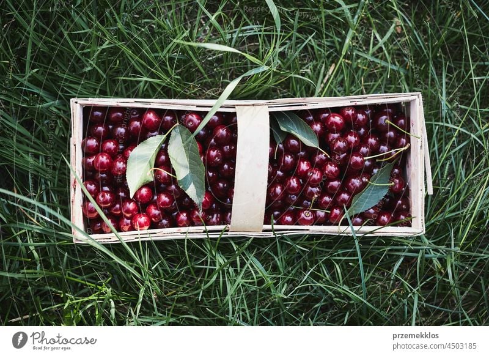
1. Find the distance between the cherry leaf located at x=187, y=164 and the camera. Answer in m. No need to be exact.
0.68m.
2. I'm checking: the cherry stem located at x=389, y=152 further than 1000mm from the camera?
No.
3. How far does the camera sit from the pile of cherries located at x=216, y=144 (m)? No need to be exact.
0.70m.
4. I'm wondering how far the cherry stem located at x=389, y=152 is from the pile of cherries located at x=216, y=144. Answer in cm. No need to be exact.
20cm.
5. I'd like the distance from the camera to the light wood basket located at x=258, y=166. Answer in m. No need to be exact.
0.68m.
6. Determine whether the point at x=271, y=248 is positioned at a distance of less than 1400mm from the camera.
Yes.
